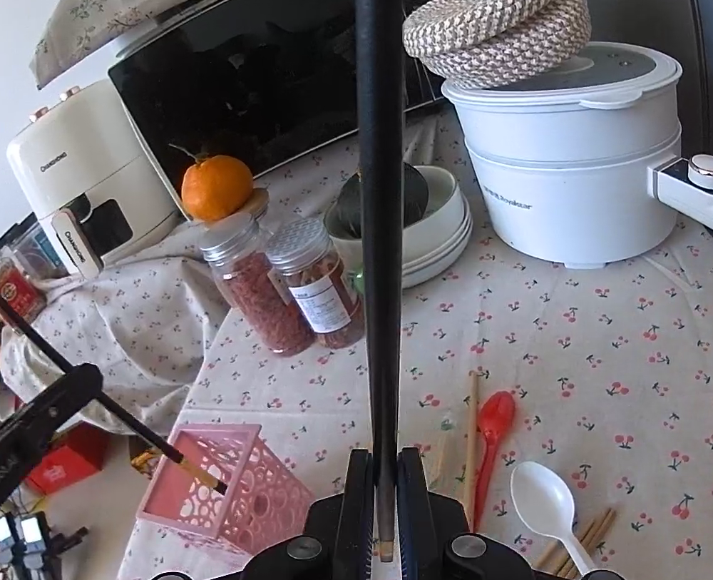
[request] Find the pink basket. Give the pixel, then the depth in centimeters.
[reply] (242,491), 22.9 centimetres
